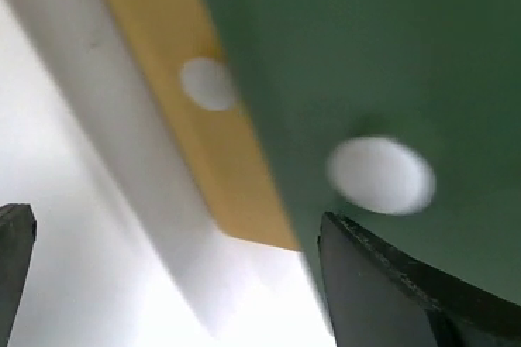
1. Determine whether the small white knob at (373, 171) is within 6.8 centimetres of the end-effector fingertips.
Yes.
